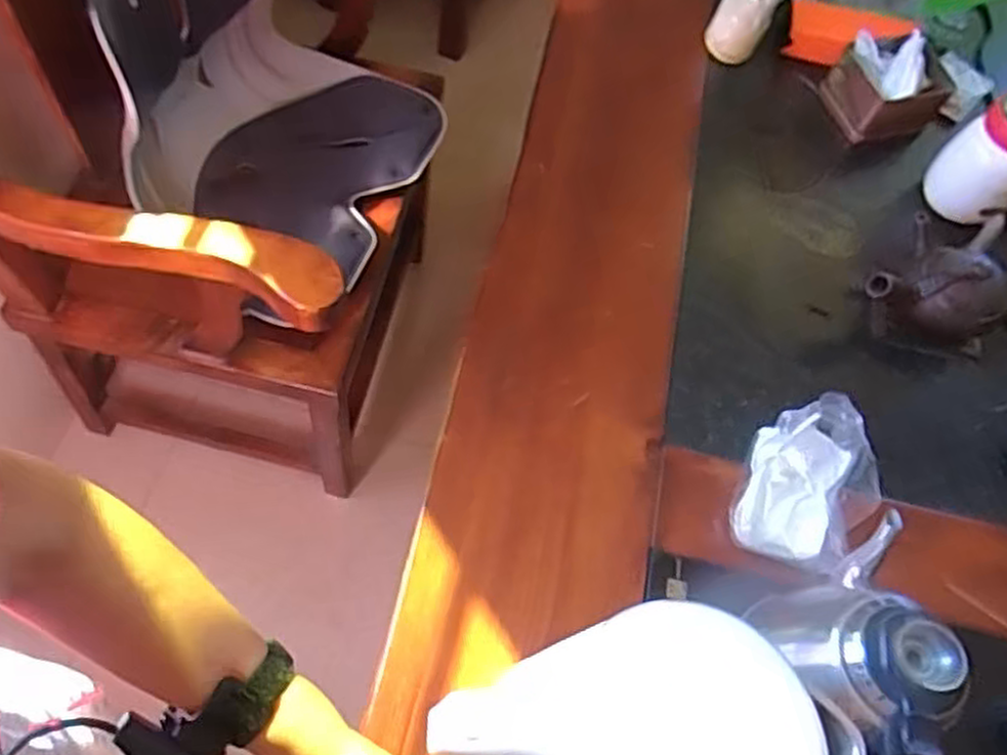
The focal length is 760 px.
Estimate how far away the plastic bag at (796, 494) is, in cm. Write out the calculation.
Opposite edges: (824, 393), (824, 574)
Physical size ≈ 15.6 cm
Size in pixels = 574 - 393 = 181 px
Distance = focal length · physical size / size in pixels = 760 · 15.6 / 181 = 65.5 cm
